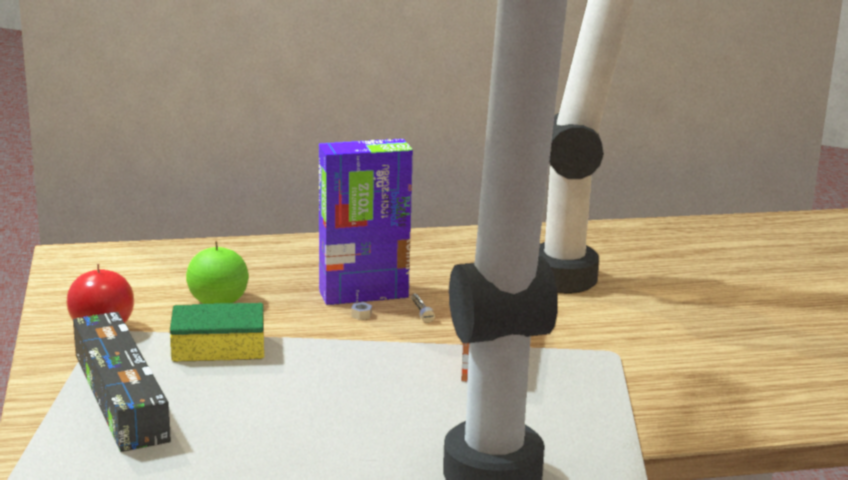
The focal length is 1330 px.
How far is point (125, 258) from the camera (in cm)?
148.9
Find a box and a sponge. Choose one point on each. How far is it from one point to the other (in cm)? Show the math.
Box: at (364, 220), depth ≈ 136.4 cm
Sponge: at (217, 332), depth ≈ 124.8 cm
Difference in the image plane ≈ 17.1 cm
Depth difference = 136.4 - 124.8 = 11.6 cm
Straight-line distance = sqrt(difference in the image plane^2 + depth difference^2) = sqrt(17.1^2 + 11.6^2) = 20.7 cm
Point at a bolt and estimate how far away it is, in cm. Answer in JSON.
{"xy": [424, 310], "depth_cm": 135.1}
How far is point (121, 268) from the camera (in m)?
1.463
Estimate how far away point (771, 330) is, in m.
1.363
